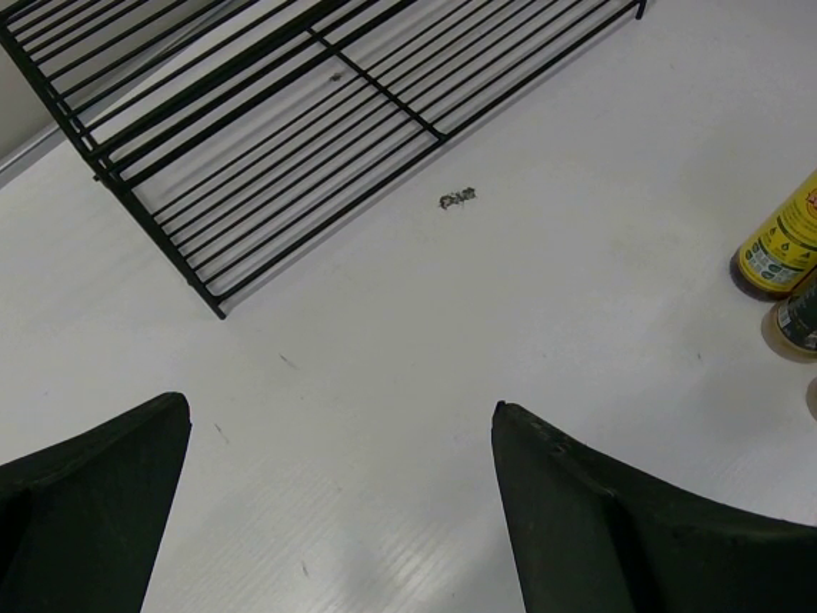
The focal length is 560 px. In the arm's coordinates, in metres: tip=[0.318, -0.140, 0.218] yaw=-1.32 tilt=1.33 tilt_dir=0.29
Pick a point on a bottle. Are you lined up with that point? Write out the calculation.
Bottle: pixel (777, 256)
Spot straight below the gripper: (401, 524)
Gap right in the picture ≈ 0.229 m
Gap up in the picture ≈ 0.143 m
Picture right, in the arm's axes = (cos(yaw), sin(yaw)) = (cos(-1.32), sin(-1.32)) = (0.248, -0.969)
Picture up, in the arm's axes = (-sin(yaw), cos(yaw)) = (0.969, 0.248)
Move = gap right · picture right + gap up · picture up = 0.229 · (0.248, -0.969) + 0.143 · (0.969, 0.248) = (0.195, -0.186) m
Target = tip + move = (0.318, -0.140) + (0.195, -0.186) = (0.513, -0.326) m
Length of the move = √(0.195² + (-0.186)²) = 0.269 m
Lined up (within 0.02 m)? 0.269 ≥ 0.02, so no
